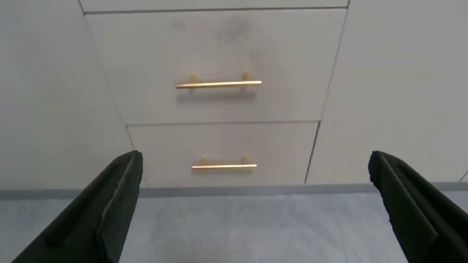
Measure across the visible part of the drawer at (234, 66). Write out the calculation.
Physical size ≈ 38.7 cm
Edges: (105, 69), (332, 64)
Size in pixels = √((332 − 105)² + (69 − 64)²) = 227 px
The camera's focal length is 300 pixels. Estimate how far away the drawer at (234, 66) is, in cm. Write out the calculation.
Depth = focal length × physical size / size in pixels = 300 × 38.7 / 227 = 51.1 cm
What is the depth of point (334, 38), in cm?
48.3
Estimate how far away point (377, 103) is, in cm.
58.8
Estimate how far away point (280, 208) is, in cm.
85.1
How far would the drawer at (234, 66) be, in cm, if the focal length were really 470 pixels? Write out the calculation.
Depth = focal length × physical size / size in pixels = 470 × 38.7 / 227 = 80.1 cm
